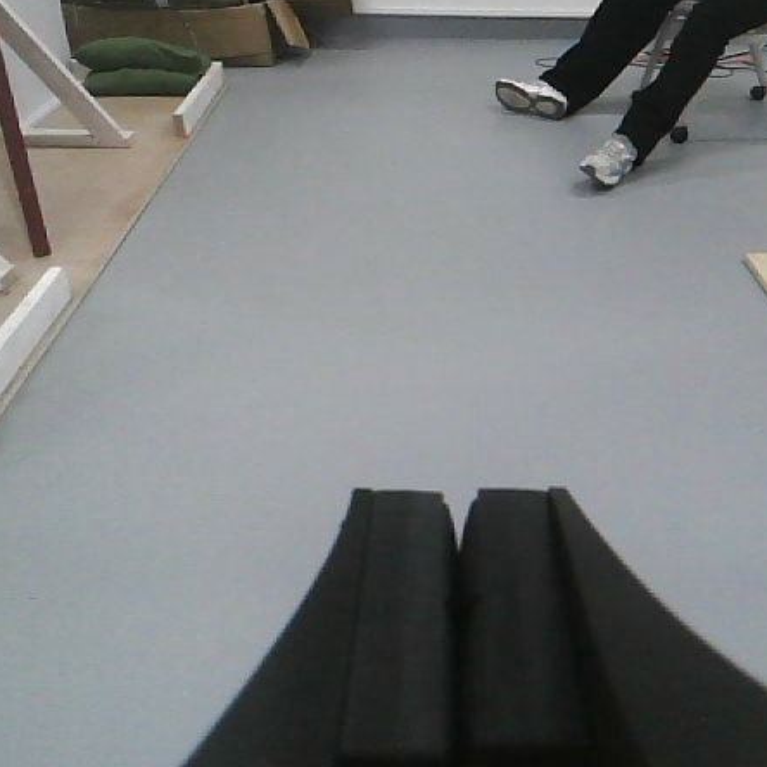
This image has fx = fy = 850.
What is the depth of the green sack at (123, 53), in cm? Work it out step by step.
Physical size ≈ 46.0 cm
Edge pixels: (75, 52), (206, 56)
Size in pixels = √((206 − 75)² + (56 − 52)²) = 131 px
Distance = focal length × physical size / size in pixels = 850 × 46.0 / 131 = 298.5 cm
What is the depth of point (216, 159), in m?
2.652
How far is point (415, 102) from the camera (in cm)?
319.5
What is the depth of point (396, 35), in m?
4.069
